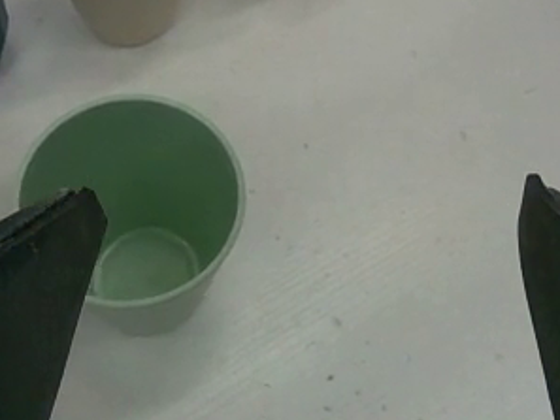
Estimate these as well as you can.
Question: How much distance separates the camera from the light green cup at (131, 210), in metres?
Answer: Approximately 0.384 metres.

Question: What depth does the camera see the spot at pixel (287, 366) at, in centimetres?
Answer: Approximately 39.9 centimetres.

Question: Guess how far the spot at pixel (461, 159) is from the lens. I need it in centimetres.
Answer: Approximately 45.0 centimetres.

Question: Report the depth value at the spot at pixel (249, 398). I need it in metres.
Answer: Approximately 0.392 metres.

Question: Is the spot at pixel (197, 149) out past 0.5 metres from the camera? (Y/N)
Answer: N.

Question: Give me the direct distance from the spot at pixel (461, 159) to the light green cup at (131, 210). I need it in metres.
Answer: Approximately 0.202 metres.

